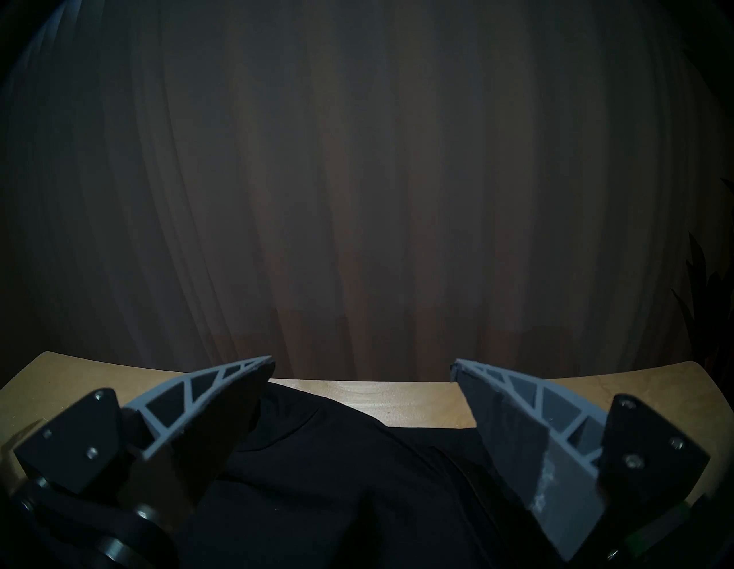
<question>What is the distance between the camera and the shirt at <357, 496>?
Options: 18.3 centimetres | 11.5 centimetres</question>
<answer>18.3 centimetres</answer>
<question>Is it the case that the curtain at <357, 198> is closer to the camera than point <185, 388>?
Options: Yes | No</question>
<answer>No</answer>
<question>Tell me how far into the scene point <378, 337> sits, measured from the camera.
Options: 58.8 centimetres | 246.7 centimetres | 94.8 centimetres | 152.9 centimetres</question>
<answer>94.8 centimetres</answer>
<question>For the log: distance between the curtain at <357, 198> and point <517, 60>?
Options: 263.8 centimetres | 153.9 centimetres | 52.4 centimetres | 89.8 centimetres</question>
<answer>52.4 centimetres</answer>
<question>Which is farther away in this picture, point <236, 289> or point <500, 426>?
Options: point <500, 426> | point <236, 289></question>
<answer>point <236, 289></answer>
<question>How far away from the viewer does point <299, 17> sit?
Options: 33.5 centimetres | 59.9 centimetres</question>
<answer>59.9 centimetres</answer>
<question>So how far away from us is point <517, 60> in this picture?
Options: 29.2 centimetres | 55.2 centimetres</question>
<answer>55.2 centimetres</answer>
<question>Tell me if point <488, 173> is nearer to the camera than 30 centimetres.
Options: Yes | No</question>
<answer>No</answer>
